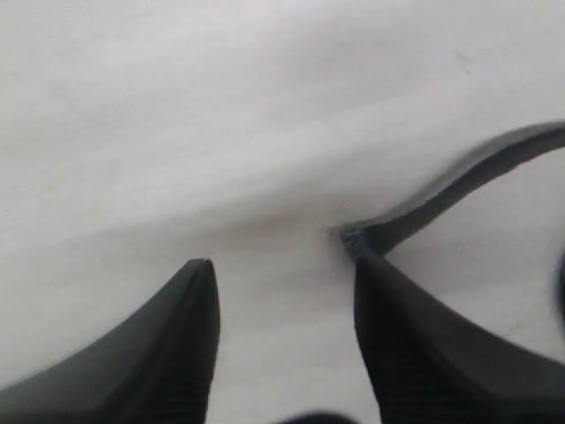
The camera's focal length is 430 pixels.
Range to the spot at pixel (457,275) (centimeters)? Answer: Around 17.6 cm
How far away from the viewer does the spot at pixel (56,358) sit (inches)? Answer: Around 8.7 in
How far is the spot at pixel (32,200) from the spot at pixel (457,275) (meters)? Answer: Around 0.185 m
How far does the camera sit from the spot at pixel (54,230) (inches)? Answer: Around 7.8 in
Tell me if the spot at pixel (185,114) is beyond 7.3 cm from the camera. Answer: Yep
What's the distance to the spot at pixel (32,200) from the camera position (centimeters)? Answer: Around 19.5 cm
